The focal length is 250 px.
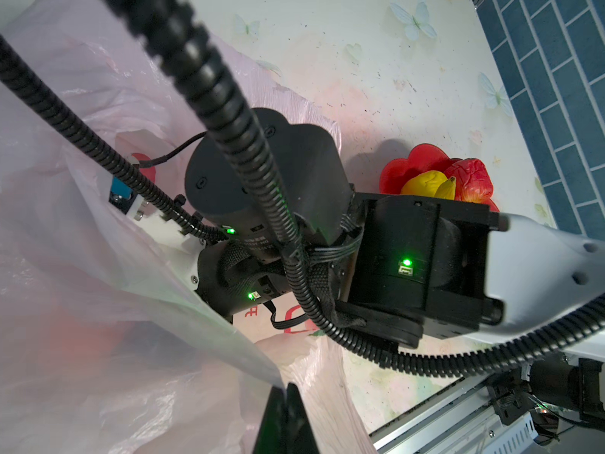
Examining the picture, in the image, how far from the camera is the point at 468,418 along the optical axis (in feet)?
1.321

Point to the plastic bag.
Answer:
(28,255)

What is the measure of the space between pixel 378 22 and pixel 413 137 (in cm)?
22.9

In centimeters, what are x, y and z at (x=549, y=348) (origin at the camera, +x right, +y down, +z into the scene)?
(9.8, 4.6, 10.6)

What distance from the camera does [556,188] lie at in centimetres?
67.1

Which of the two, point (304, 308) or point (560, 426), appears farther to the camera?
point (560, 426)

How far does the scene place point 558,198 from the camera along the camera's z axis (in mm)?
670

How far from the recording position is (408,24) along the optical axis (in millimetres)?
580

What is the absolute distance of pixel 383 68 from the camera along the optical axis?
519 mm

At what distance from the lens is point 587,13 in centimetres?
60.0

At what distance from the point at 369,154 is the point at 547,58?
1.769 feet

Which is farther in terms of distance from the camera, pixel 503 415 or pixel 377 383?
pixel 503 415

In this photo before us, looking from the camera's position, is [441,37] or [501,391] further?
[441,37]

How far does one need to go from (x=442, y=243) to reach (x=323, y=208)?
0.219ft

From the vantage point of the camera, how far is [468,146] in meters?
0.559

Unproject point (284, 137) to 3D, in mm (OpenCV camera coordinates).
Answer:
(-8, -34, 107)

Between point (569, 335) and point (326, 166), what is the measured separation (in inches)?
4.31

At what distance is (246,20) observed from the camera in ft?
1.396
